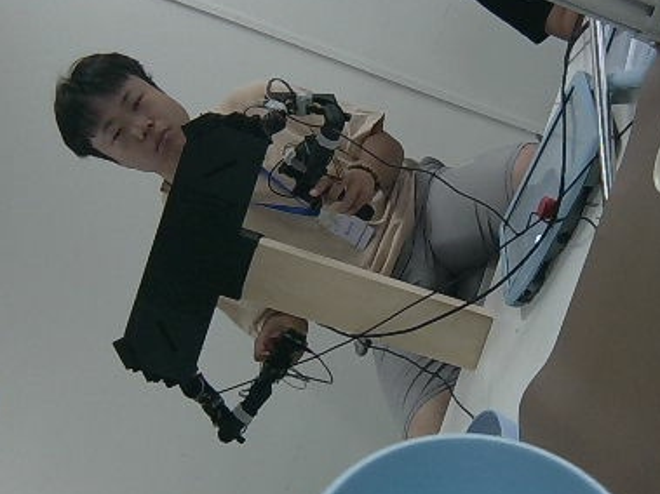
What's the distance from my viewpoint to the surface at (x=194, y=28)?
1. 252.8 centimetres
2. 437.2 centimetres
1.
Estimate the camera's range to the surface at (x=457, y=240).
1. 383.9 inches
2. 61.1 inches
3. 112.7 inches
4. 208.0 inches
2.
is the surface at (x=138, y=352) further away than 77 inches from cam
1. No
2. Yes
1.
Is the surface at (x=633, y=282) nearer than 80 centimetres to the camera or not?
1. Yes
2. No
1.
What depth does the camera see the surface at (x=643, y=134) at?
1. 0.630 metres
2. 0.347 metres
1.
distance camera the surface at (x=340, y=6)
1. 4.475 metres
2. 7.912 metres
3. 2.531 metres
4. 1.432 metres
3.
